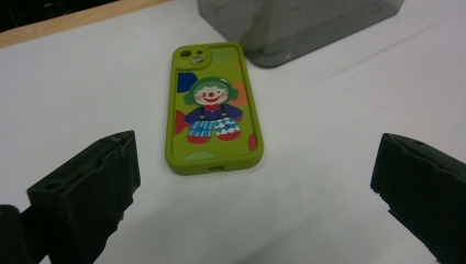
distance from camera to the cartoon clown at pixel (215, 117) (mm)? about 202mm
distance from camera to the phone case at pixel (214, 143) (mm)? about 186mm
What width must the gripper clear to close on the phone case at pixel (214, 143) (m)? about 0.074m
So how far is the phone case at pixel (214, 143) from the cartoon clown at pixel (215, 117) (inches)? about 1.1in
